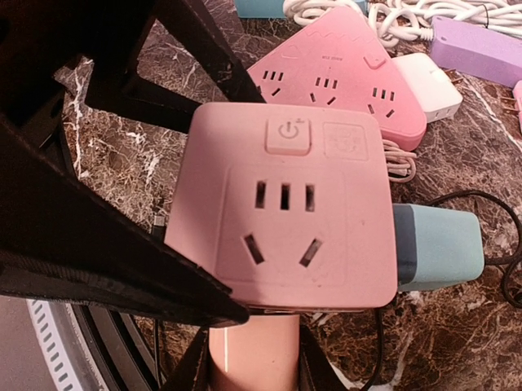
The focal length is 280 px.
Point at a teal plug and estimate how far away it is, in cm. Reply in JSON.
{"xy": [437, 239], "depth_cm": 7.6}
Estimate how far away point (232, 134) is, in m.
0.078
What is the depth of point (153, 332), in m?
0.178
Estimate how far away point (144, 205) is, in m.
0.225
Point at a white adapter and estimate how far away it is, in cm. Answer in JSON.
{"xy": [439, 98], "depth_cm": 17.8}
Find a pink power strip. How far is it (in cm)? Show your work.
Position in the image: (281, 212)
Opposite edges: (172, 203), (392, 211)
Size in the image = √((392 - 172)² + (211 - 203)²) = 220 px
Real size ≈ 5.7 cm
Distance = focal length × real size / size in the image = 280 × 5.7 / 220 = 7.3 cm
